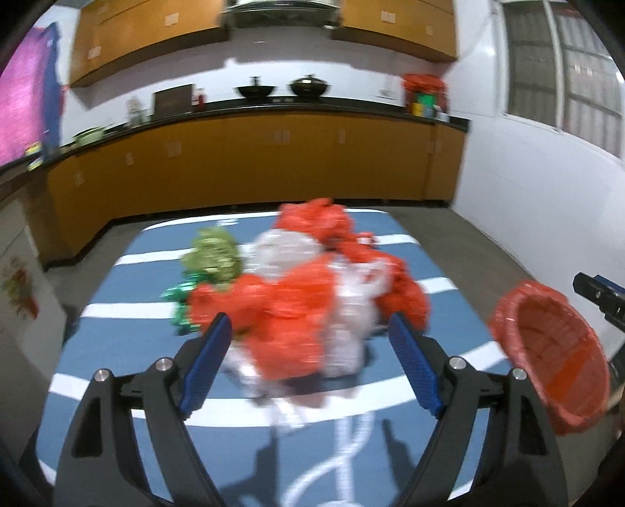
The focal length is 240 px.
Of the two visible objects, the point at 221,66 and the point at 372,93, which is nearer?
the point at 221,66

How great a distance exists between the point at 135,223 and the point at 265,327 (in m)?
1.96

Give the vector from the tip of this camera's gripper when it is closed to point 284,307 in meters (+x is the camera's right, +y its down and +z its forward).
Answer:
(-0.021, 0.004, 0.048)

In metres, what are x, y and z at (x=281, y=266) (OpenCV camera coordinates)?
(-0.033, 0.012, 0.254)

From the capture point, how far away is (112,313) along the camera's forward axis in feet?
0.74

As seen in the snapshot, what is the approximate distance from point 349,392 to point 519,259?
1.71 m

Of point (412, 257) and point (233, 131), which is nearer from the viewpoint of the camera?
point (412, 257)

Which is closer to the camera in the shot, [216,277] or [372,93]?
[216,277]

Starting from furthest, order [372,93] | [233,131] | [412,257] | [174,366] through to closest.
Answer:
[372,93], [233,131], [412,257], [174,366]

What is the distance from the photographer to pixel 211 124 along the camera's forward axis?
127.7cm

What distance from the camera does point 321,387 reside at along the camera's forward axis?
18.3 cm

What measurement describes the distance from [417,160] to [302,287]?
1.80 meters

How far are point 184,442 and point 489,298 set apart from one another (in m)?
1.30

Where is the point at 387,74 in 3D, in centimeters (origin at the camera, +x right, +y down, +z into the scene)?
(67.5, -165.1, 164.2)

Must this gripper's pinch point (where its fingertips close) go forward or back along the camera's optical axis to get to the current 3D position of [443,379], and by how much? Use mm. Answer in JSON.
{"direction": "back", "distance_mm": 66}

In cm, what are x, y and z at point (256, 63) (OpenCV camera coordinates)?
(-46.3, -158.7, 146.4)

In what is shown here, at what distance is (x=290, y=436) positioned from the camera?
5.68 inches

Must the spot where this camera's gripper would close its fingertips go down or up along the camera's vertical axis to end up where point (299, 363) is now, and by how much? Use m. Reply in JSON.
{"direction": "down", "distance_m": 0.040}

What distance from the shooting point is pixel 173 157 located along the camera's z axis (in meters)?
1.33

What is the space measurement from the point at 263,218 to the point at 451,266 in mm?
1126

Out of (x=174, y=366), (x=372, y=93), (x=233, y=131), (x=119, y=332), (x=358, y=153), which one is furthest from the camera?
(x=372, y=93)

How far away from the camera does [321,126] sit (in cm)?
140.7

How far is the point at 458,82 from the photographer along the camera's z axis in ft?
4.59

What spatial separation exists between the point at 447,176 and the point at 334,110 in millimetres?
1090

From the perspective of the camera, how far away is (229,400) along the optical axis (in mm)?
166

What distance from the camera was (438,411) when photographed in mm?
56

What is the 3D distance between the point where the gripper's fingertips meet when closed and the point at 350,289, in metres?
0.07
